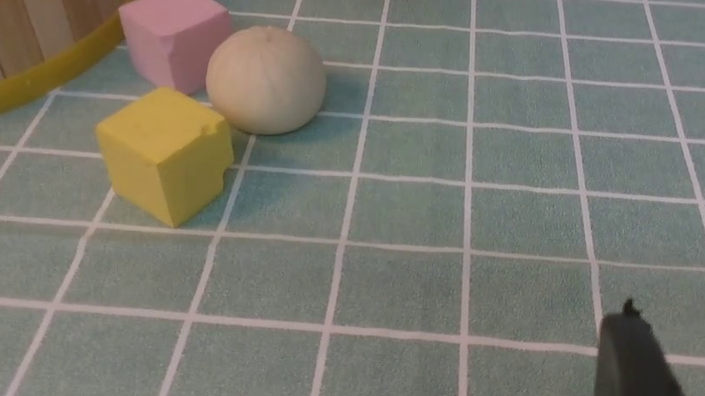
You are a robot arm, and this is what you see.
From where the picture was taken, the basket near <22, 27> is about 36 cm away.
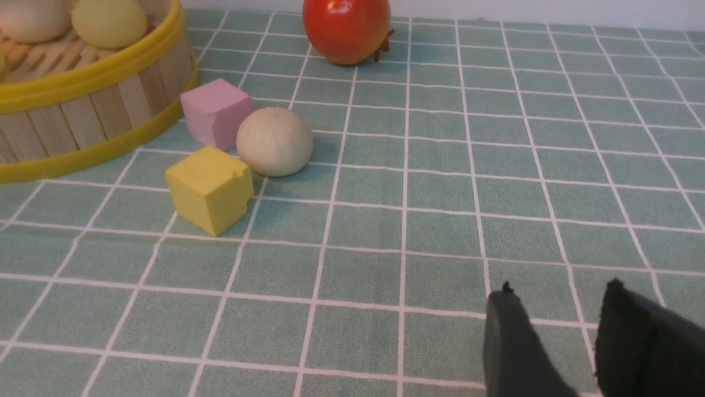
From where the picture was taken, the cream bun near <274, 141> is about 33 cm away.
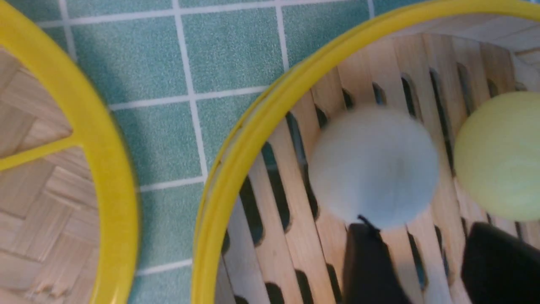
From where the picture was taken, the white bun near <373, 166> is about 16 cm away.
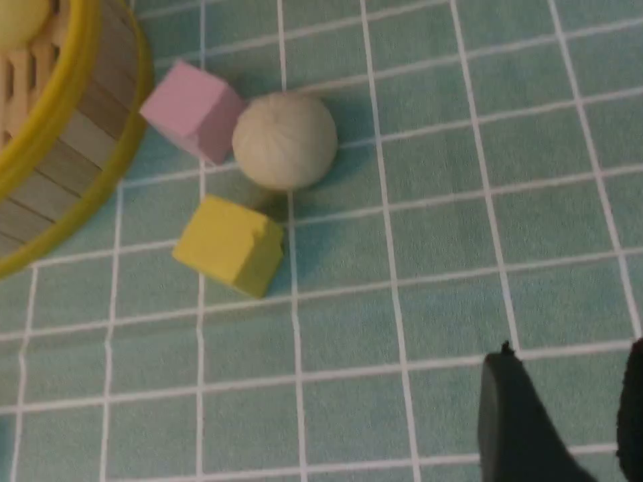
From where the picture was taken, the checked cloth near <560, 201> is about 28 cm away.
